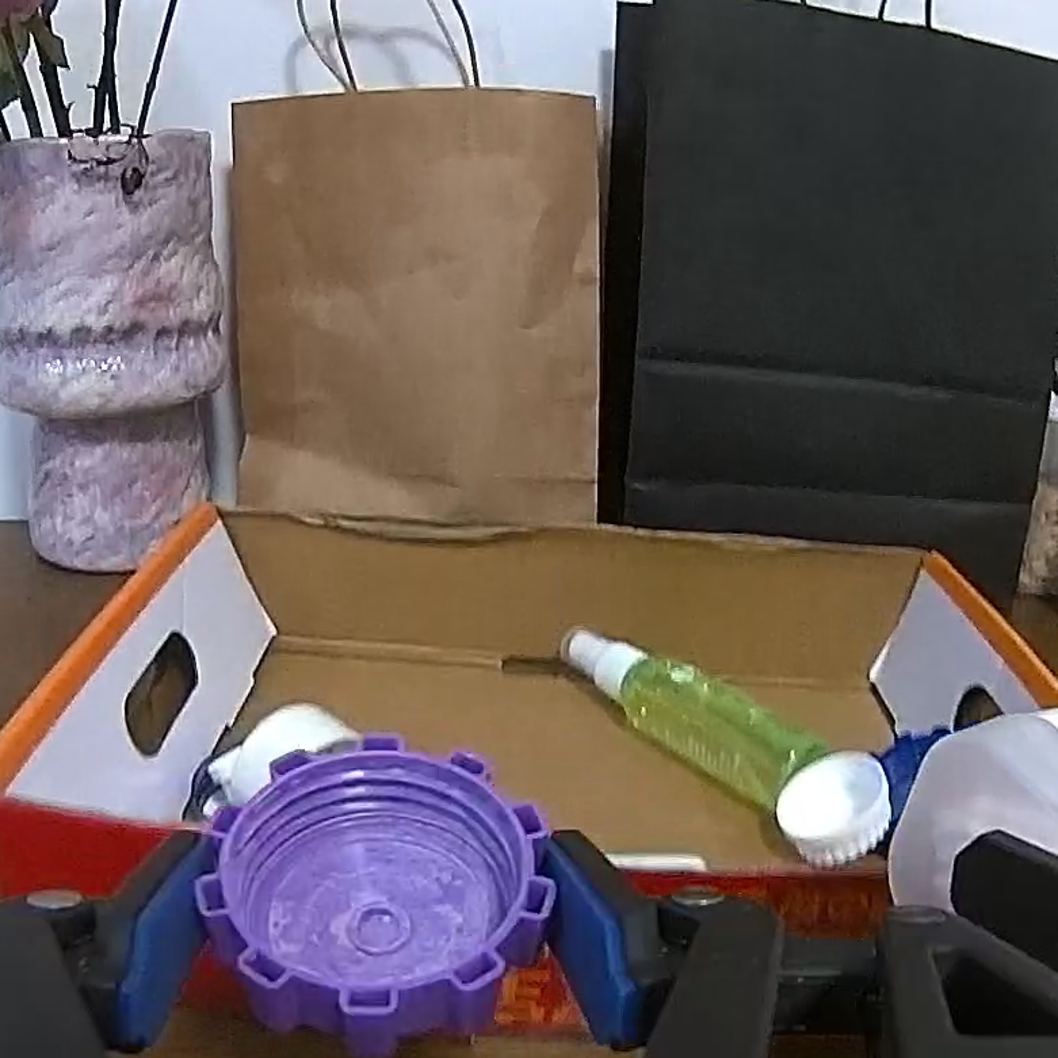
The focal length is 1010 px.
Is the purple notched lid narrow enough to grasp if the fingers open to 3 inches?
Yes.
The brown paper bag at (412, 235) stays put while the purple notched lid is moved to it. Is that move closer to the camera or farther from the camera?
Farther.
To reach the brown paper bag at (412, 235), which vertical direction in the picture must the cardboard box at (420, 633) travel?
Up.
So in this shot, is the purple notched lid right or left of the black paper bag at (856, 193)?
Left.
Going from the black paper bag at (856, 193) to the brown paper bag at (412, 235), what are the camera-frame left/right, up/down and forward/back distances?
Left by 9.0 inches, down by 0.5 inches, forward by 2.8 inches.
